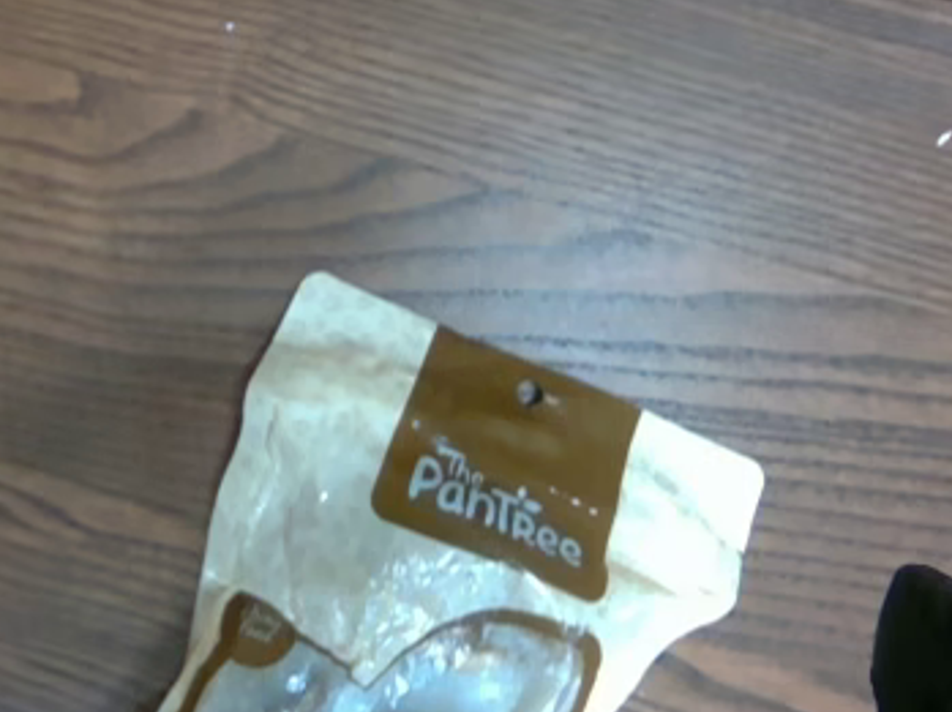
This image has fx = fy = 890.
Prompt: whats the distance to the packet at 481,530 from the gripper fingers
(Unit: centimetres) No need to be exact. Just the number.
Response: 18

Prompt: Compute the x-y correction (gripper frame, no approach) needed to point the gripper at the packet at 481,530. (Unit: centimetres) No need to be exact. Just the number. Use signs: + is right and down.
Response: 3, 11

